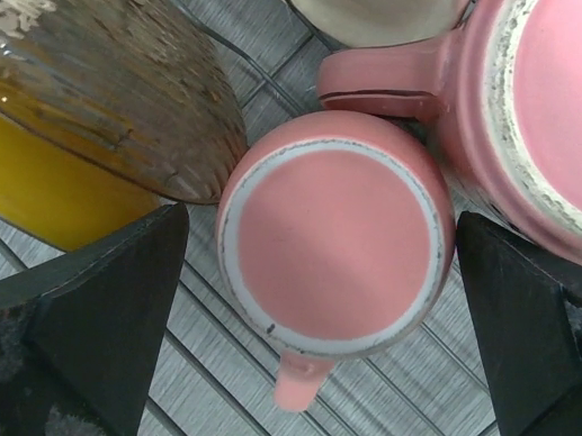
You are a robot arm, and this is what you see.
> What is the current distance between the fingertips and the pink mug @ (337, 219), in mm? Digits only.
31
